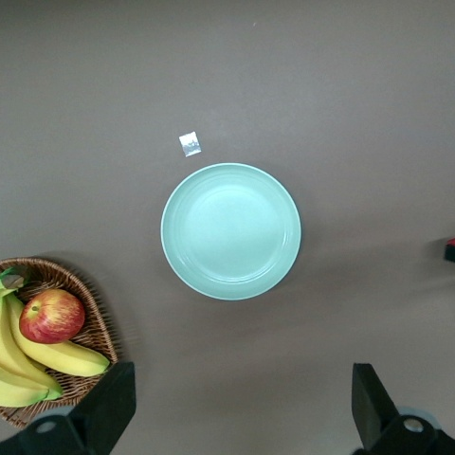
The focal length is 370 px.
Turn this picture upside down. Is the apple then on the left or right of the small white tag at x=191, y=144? right
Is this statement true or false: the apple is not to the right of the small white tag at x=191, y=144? true
